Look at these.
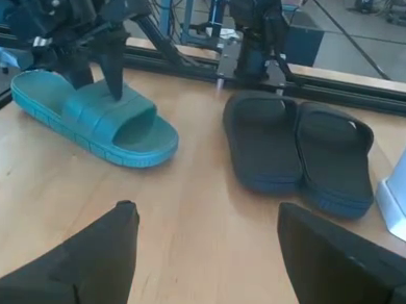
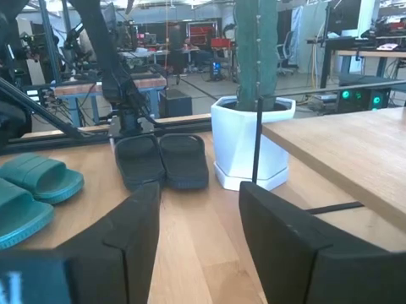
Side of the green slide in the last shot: left.
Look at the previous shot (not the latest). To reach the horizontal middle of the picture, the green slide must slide right.
